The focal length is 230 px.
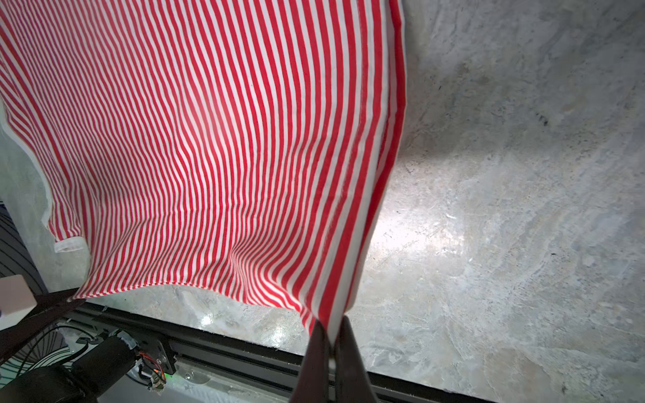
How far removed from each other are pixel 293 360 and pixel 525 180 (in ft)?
0.53

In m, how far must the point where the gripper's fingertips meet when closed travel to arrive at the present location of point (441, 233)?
0.11

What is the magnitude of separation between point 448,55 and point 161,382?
1.928 feet

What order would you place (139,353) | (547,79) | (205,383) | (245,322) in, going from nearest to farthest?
(547,79), (245,322), (205,383), (139,353)

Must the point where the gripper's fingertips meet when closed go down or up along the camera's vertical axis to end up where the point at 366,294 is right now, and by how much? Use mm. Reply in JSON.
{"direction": "down", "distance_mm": 32}

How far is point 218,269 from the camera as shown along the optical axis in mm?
237

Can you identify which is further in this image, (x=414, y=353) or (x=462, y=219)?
(x=414, y=353)

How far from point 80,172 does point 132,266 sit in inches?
5.05

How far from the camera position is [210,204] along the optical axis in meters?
0.23

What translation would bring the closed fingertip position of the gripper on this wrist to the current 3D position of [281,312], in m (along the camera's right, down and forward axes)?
(-0.054, 0.068, 0.157)

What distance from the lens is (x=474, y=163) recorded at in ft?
0.49

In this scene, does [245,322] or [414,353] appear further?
[245,322]

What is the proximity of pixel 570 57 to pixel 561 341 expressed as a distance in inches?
6.87

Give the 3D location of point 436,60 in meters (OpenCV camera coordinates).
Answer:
(0.065, -0.080, 0.140)

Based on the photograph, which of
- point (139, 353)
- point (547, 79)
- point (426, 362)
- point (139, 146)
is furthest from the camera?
point (139, 353)

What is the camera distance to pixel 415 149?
158 mm

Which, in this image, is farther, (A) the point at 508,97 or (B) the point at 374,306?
(B) the point at 374,306

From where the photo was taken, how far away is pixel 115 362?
1.158ft

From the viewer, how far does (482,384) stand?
0.19 meters

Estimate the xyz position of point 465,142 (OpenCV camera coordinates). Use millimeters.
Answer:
(87, -34, 147)

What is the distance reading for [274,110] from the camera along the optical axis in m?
0.18

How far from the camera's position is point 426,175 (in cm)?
16.0

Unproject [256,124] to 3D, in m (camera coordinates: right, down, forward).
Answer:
(-0.062, -0.057, 0.188)

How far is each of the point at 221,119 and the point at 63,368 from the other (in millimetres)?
441

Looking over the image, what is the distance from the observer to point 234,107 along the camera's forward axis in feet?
0.62

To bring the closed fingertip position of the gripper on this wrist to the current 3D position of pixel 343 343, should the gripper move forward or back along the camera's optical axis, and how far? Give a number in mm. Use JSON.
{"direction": "back", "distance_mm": 19}

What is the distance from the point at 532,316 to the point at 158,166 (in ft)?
1.16
